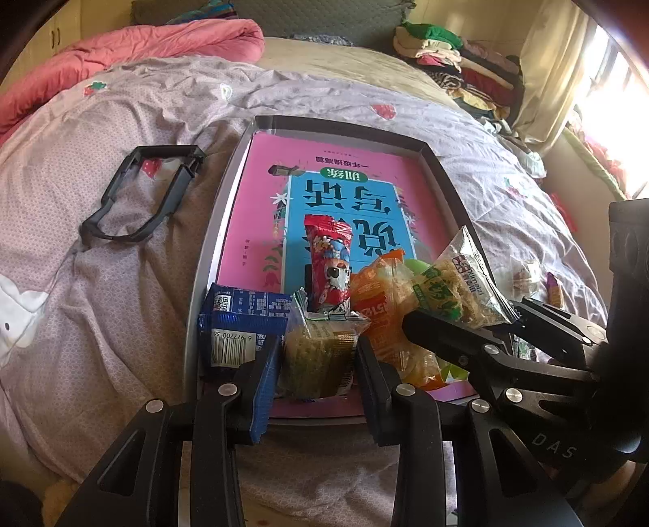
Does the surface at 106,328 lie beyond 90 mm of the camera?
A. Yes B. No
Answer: A
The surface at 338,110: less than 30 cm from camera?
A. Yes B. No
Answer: B
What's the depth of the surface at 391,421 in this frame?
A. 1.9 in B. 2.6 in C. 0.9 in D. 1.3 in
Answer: B
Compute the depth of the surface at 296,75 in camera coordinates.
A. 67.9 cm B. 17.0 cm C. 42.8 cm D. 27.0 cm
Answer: C
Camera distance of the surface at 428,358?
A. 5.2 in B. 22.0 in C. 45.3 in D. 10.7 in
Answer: A
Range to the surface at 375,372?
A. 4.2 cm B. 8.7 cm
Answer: B
